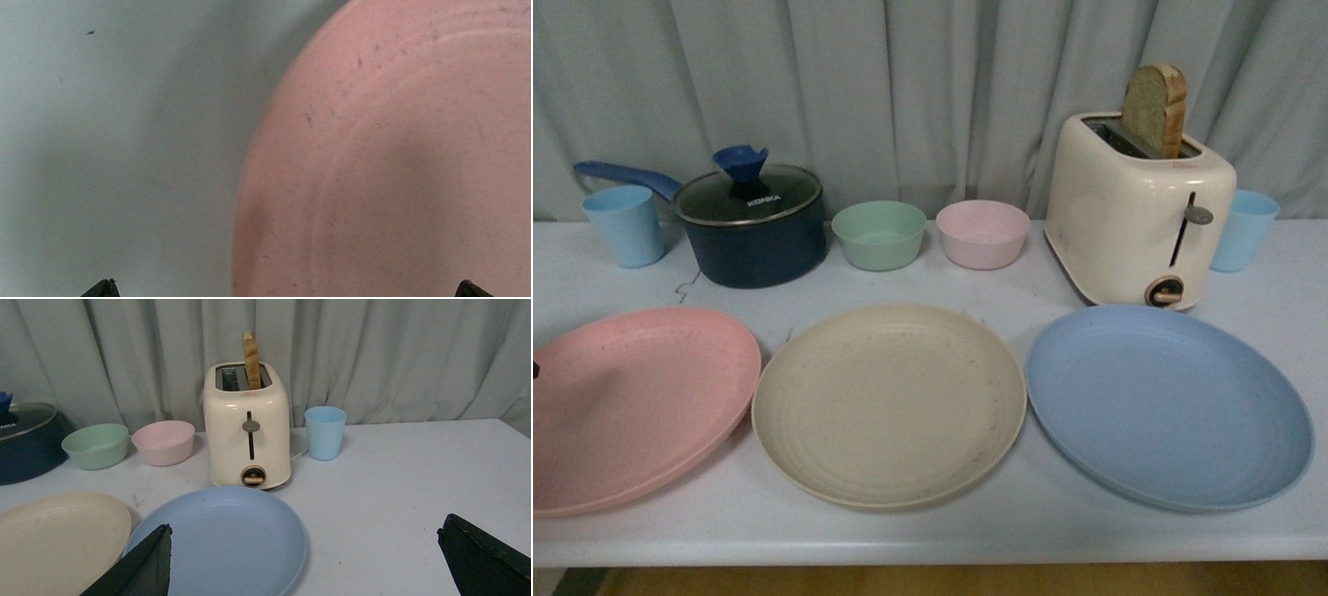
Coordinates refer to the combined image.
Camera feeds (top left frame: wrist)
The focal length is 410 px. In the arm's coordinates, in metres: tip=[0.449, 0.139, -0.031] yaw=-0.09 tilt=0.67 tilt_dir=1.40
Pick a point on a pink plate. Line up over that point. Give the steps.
Pink plate: at (428, 202)
Spot straight below the gripper: (262, 277)
Offset right in the picture ≈ 0.066 m
Offset up in the picture ≈ 0.028 m
Picture right, in the arm's axes = (cos(yaw), sin(yaw)) = (cos(-0.09), sin(-0.09)) = (0.996, -0.090)
Picture up, in the arm's axes = (-sin(yaw), cos(yaw)) = (0.090, 0.996)
Move = offset right × picture right + offset up × picture up = 0.066 × (0.996, -0.090) + 0.028 × (0.090, 0.996) = (0.068, 0.022) m
Goal = tip + move = (0.449, 0.139) + (0.068, 0.022) = (0.517, 0.161) m
Length of the move = √(0.068² + 0.022²) = 0.071 m
Lined up to begin with (within 0.02 m)? 0.071 ≥ 0.02, so no
